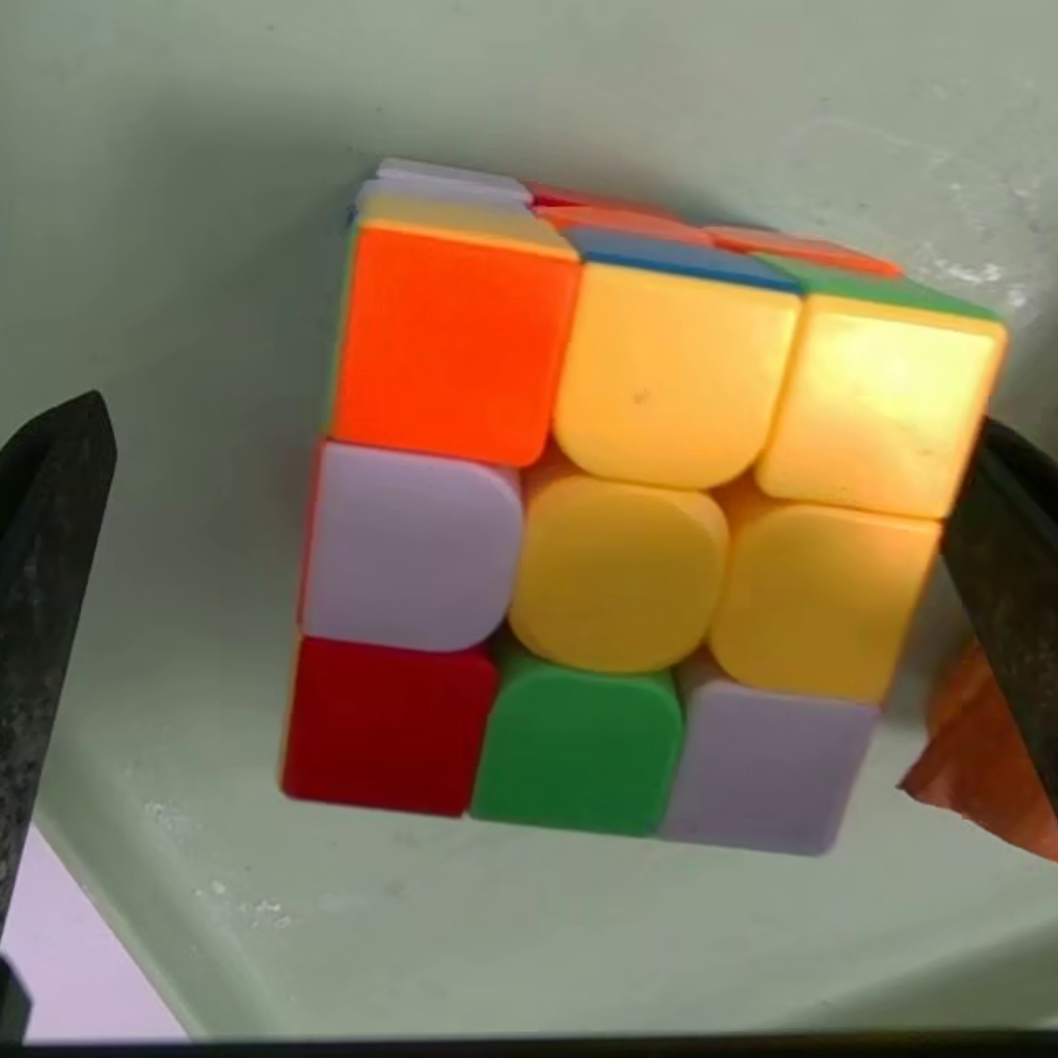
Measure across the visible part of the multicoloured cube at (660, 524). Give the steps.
Actual span ≈ 5.5 cm
Edges: (316, 474), (931, 564)
Span in pixels = √((931 − 316)² + (564 − 474)²) = 622 px
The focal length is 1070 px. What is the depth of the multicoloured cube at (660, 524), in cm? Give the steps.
Depth = focal length × actual span / span in pixels = 1070 × 5.5 / 622 = 9.5 cm
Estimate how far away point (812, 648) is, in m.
0.10
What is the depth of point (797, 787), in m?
0.10
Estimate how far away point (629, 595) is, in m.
0.10
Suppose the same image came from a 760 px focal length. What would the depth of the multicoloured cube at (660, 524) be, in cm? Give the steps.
Depth = focal length × actual span / span in pixels = 760 × 5.5 / 622 = 6.7 cm
